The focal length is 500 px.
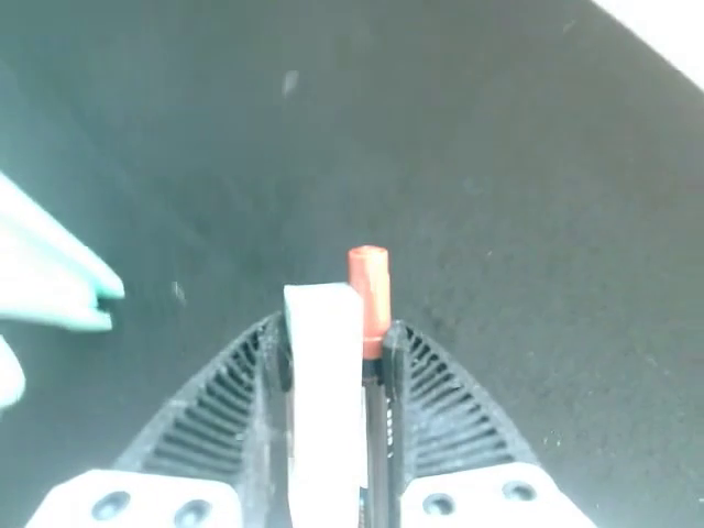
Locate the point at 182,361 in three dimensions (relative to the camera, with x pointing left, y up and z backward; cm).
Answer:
(7.3, -4.6, -21.9)

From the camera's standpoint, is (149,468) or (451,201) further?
(451,201)

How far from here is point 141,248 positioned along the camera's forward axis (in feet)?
0.752

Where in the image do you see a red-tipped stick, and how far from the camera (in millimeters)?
[369,284], 123 millimeters

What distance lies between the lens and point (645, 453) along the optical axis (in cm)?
24.8

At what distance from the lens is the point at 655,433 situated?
0.825 ft

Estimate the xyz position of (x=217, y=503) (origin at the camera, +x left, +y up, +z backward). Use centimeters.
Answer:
(2.0, -3.7, -7.5)

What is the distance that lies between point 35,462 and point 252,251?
0.403 ft

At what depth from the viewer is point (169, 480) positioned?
0.076m

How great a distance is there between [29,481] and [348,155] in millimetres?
203

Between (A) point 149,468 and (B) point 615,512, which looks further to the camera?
(B) point 615,512

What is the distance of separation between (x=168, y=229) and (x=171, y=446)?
0.544ft

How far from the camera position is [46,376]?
207 millimetres

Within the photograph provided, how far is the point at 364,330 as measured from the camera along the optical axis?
0.122 meters

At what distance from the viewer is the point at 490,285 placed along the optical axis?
259 mm

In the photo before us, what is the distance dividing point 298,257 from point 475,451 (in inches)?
6.60

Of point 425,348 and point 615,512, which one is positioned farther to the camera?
point 615,512

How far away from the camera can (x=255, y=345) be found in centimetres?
11.7
